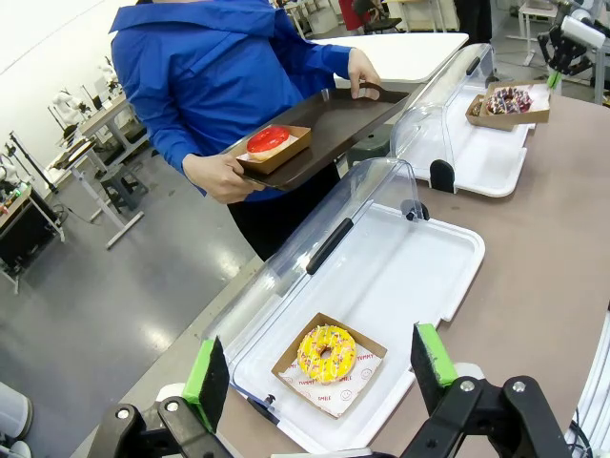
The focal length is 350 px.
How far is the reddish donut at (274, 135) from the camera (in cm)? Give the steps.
True size ≈ 8.5 cm
Edges: (247, 147), (288, 131)
Size in pixels = √((288 - 247)² + (147 - 131)²) = 44 px
Depth = focal length × true size / size in pixels = 350 × 8.5 / 44 = 67.6 cm
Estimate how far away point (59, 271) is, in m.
2.966
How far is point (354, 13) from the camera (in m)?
3.330
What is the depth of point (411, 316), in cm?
53.6
